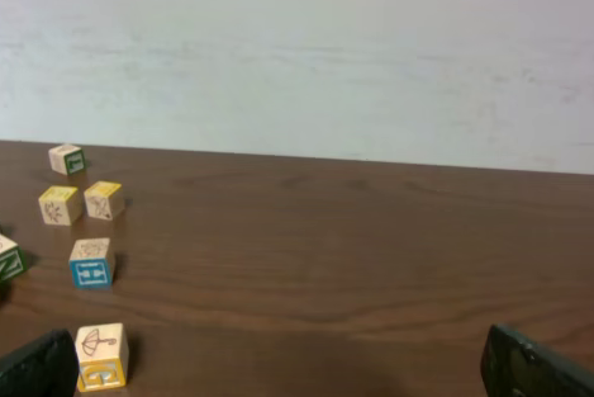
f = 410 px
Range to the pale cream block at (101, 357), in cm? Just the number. 25.9
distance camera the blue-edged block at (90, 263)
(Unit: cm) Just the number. 34.4
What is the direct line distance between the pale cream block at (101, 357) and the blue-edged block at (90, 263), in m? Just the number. 0.108
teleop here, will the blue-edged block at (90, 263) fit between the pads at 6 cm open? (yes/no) Yes
